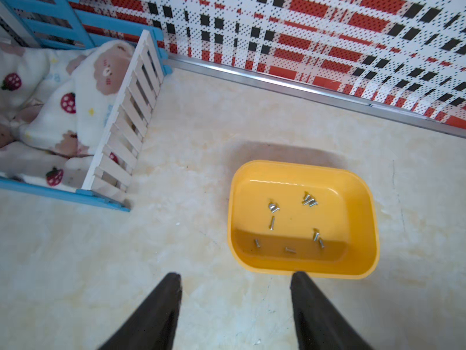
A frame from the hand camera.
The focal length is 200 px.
By how much should the gripper move forward to bring its tips level with the yellow box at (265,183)? Answer in centimetres. Answer in JSON.
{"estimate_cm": 27.4}

Give the lateral move that would center the gripper on the yellow box. Answer in centimetres. Answer in JSON. Positive means right.
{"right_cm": 6.2}

